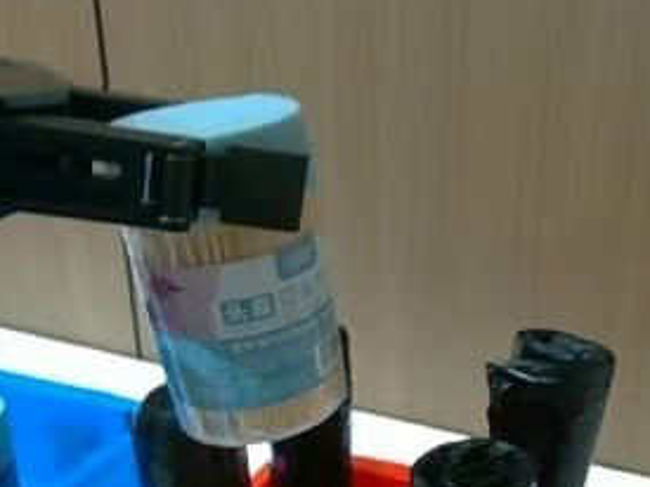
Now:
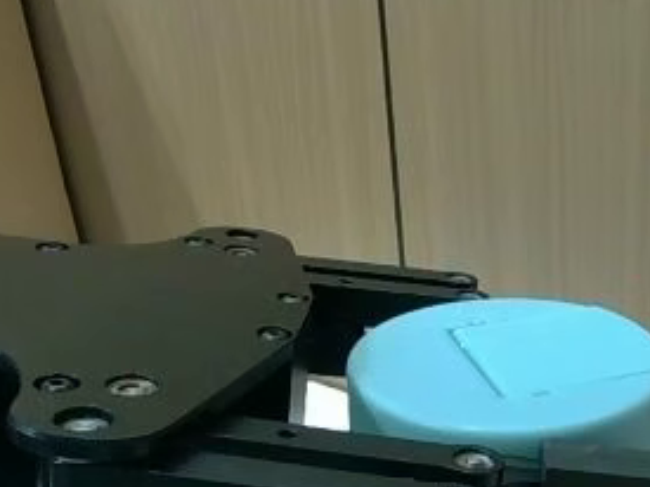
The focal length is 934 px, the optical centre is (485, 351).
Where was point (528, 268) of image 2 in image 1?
hidden
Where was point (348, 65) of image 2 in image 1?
[65, 29]
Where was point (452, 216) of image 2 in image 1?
hidden
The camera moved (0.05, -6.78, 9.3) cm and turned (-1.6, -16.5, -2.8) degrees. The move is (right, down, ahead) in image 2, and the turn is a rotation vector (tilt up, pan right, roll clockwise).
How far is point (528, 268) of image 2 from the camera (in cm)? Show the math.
Same point in image 1: hidden, so can't triangulate
Depth ≈ 57.9 cm
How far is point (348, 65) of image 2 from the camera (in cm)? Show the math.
Same point in image 1: (65, 29)
Lens distortion: small
Corrected for the turn = (65, 29) rotated by (1.6, 16.5, 2.8) degrees = (371, 13)
Disparity in y = 13 - 65 = -52 px
Pixels from centre = 13 - 351 = -338 px
Depth = (focal length · move down - pixels from centre · move ahead) / disparity = (934 · (-6.78) - (-338) · 9.3) / (-52) = (-6332.52 - (-3143.4)) / (-52) = -3189.12 / (-52) = 61.3 cm
